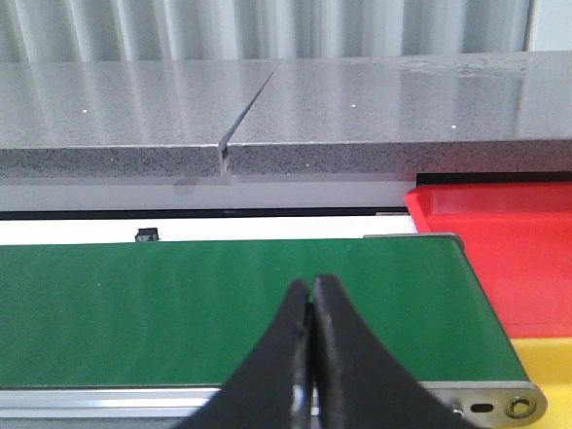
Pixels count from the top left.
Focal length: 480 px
### how much distance between gripper fingers and the belt at (195, 303)
Reply in plain English.
21.0 centimetres away.

### Determine whether the red tray at (545, 239) is within 80 centimetres of the end-effector fingertips.
yep

